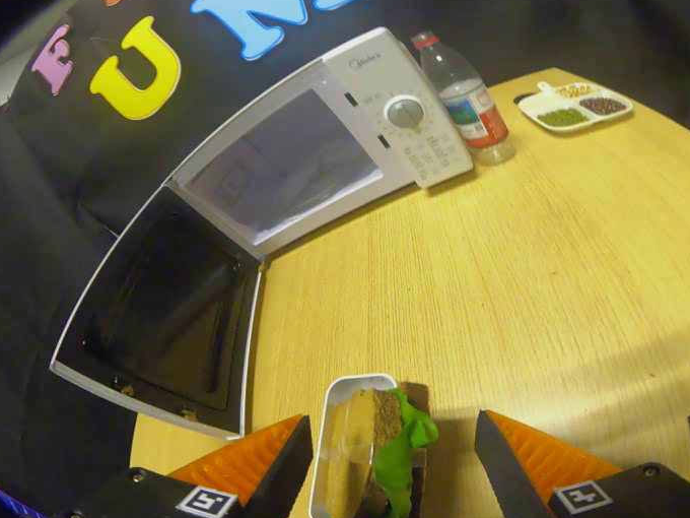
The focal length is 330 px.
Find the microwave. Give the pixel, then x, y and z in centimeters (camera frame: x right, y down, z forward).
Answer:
(334, 140), at (-1.9, -18.8, 43.7)

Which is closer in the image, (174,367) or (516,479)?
(516,479)

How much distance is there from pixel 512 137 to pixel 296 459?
19.78 inches

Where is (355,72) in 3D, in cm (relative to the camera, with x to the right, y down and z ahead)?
(0.2, -22.6, 30.0)

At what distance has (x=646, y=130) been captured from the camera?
0.262m

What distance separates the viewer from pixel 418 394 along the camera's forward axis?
0.249 meters

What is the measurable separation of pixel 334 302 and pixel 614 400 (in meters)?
0.325

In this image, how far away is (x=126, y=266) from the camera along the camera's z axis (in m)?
0.346

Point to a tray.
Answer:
(334,409)

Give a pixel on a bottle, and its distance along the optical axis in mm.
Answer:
[466,100], 330 mm

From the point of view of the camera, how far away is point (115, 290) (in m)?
0.314

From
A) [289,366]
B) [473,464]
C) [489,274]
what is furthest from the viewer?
[289,366]

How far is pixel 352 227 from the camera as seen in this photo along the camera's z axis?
1.639 ft

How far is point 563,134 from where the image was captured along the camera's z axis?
1.161ft

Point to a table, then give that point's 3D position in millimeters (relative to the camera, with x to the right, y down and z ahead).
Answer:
(598,257), at (215, -7, 226)

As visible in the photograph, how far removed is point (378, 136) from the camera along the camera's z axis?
0.389m

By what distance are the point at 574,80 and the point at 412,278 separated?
0.557 meters

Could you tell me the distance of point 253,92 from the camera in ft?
2.153

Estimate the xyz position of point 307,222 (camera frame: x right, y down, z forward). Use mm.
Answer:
(-60, -66, 527)

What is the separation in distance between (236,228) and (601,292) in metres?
0.530

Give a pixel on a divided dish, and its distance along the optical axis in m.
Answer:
(575, 107), 0.352 m

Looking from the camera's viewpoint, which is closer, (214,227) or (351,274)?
(351,274)

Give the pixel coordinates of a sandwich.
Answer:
(380, 465)
